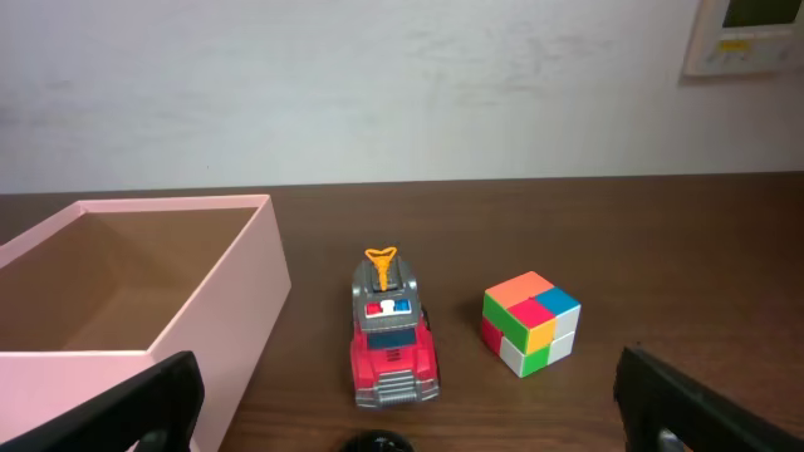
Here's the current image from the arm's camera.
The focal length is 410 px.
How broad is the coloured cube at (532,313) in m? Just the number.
0.073
